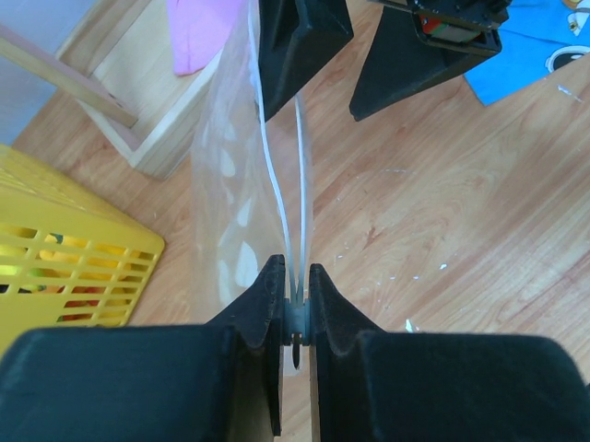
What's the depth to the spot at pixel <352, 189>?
14.5 in
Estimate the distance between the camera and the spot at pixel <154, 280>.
16.9 in
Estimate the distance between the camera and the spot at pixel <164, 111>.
18.2 in
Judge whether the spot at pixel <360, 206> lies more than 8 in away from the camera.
yes
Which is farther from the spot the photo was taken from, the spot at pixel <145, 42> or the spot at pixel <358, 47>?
the spot at pixel <145, 42>
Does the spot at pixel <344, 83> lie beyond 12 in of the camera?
yes
